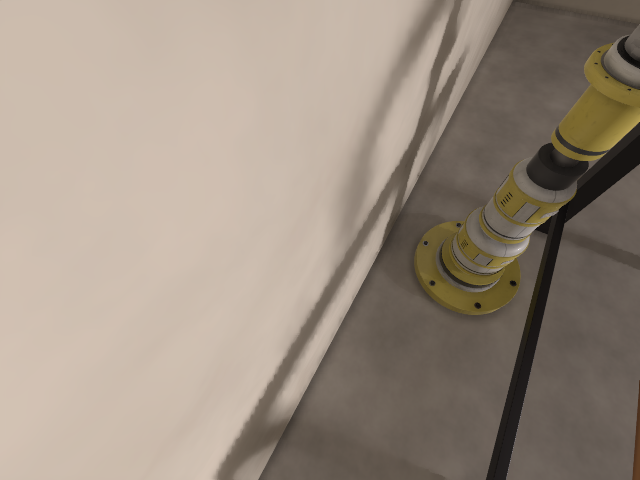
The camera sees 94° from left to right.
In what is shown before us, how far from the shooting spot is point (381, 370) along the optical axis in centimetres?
111.5

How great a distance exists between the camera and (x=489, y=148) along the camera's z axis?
162.1cm

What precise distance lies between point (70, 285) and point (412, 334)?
1198mm

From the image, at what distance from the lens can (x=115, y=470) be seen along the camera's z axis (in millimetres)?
219

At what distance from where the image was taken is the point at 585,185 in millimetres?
1089

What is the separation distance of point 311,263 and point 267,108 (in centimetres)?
28.0

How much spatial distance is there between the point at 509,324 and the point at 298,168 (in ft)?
4.08

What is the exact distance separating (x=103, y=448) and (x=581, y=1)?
3.41 meters

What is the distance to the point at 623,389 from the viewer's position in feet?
3.43

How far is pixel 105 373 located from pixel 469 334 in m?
1.25

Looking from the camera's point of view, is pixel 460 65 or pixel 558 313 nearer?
pixel 460 65

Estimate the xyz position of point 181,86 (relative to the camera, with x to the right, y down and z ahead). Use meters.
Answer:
(-0.063, -0.070, 0.135)

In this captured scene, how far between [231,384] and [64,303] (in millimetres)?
275

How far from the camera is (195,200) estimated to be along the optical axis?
17.4 centimetres

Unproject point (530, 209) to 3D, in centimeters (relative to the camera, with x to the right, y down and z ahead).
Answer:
(56.3, -8.2, 79.6)

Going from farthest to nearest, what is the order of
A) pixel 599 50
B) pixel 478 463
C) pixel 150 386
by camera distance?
pixel 478 463 > pixel 599 50 > pixel 150 386

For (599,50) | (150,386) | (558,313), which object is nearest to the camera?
(150,386)

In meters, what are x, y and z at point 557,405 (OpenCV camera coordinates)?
(0.825, 0.575, 1.033)

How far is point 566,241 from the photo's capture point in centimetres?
133.1

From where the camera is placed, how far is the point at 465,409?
1.04m

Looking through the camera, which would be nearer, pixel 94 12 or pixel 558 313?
pixel 94 12

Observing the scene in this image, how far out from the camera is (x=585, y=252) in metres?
1.30

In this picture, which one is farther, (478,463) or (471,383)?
(471,383)
